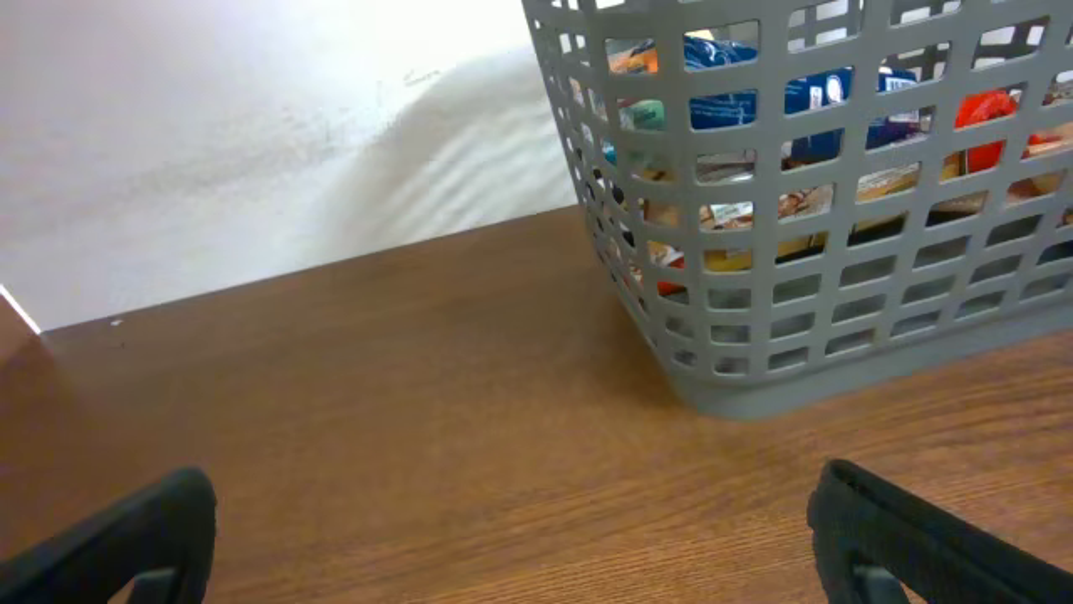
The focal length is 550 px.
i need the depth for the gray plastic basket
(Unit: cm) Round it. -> 21 centimeters
